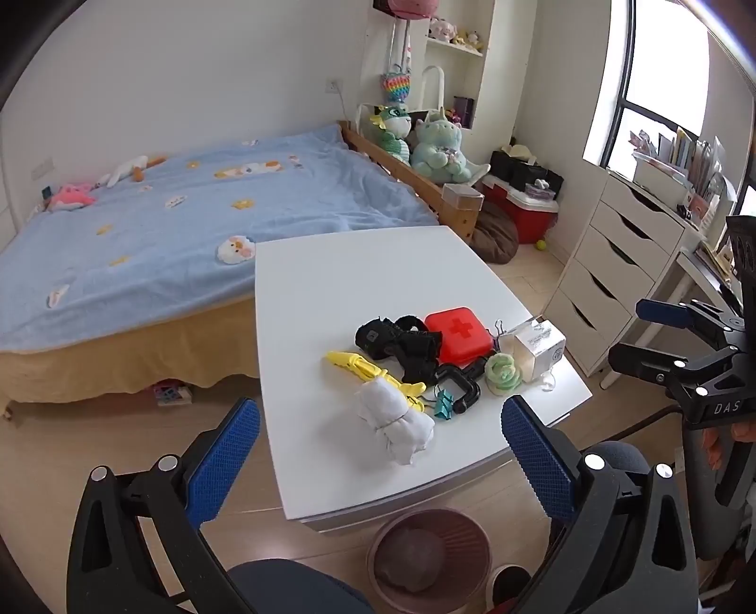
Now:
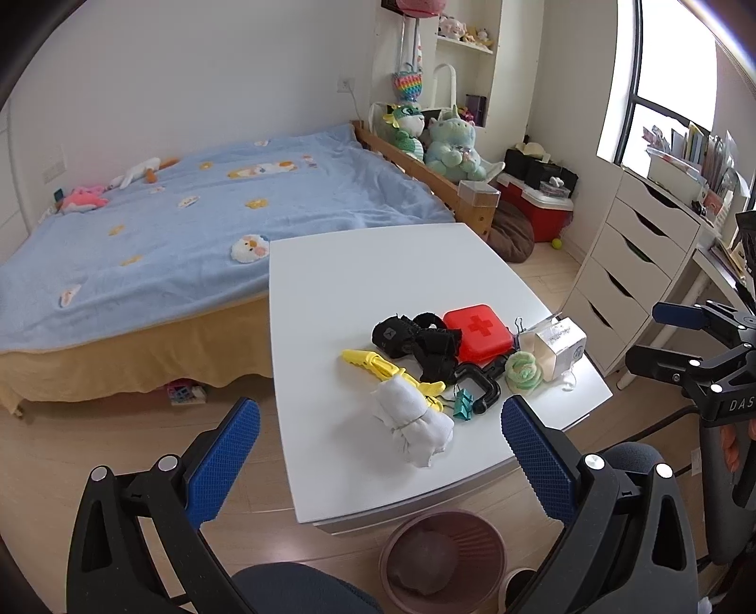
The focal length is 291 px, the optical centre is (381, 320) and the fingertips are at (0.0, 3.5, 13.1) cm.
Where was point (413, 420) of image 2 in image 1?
[395, 419]
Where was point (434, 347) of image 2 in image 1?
[415, 349]
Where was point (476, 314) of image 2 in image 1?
[457, 316]
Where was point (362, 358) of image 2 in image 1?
[346, 359]
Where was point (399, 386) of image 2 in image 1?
[381, 386]
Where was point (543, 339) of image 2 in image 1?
[522, 341]
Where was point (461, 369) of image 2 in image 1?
[442, 370]
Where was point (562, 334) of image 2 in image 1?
[541, 336]
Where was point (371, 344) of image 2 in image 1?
[354, 346]
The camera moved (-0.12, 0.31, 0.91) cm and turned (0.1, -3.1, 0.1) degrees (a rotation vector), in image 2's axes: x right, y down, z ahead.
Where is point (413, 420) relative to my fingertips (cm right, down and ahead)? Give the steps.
Match in image 1: (395, 419)
Lens distortion: small
Without the rotation = (395, 419) rotated by (-0.1, 3.1, -0.1) degrees = (411, 420)
Parallax in x = 411 - 413 = -2 px, too small to triangulate
Depth by eye ≈ 20.2 cm
Right of the camera ≈ 2.3 cm
Down from the camera ≈ 7.3 cm
From the fingertips = (right, down, depth) - fingertips = (2.3, 7.3, 20.2) - (0.0, 3.5, 13.1) = (2.3, 3.8, 7.1) cm
Between the fingers? no
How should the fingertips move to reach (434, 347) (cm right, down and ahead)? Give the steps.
Match in image 1: (415, 349)
Lens distortion: small
Without the rotation = (415, 349) rotated by (-0.1, 3.1, -0.1) degrees = (431, 350)
Parallax in x = 431 - 434 = -3 px, too small to triangulate
Depth by eye ≈ 24.7 cm
Right of the camera = (x - centre x) * depth / focal length = (434 - 381) * 24.7 / 291 = 4.5 cm
Down from the camera = (y - centre y) * depth / focal length = (347 - 320) * 24.7 / 291 = 2.3 cm
From the fingertips = (right, down, depth) - fingertips = (4.5, 2.3, 24.7) - (0.0, 3.5, 13.1) = (4.5, -1.2, 11.6) cm
Between the fingers? no
